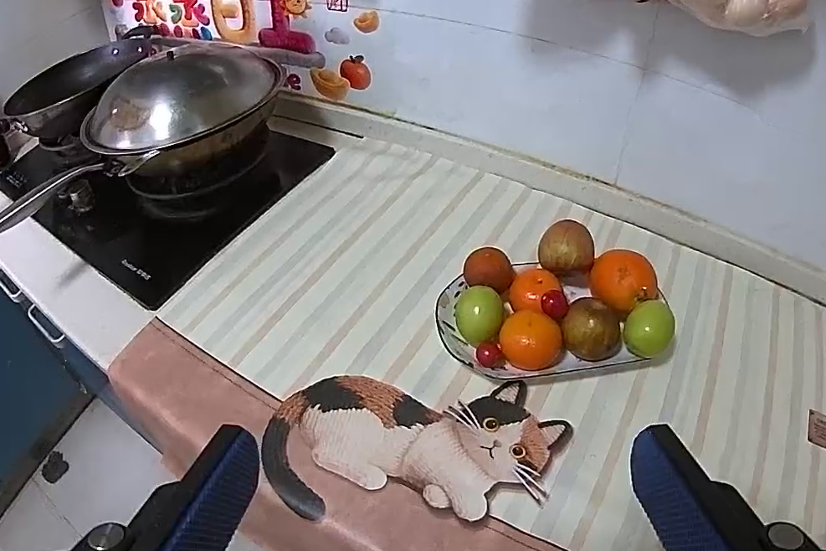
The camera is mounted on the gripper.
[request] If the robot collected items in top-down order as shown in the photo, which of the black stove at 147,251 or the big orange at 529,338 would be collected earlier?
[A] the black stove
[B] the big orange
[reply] A
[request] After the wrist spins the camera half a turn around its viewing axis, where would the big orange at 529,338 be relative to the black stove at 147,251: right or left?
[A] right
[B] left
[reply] B
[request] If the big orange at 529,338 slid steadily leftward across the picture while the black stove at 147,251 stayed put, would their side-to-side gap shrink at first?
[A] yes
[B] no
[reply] A
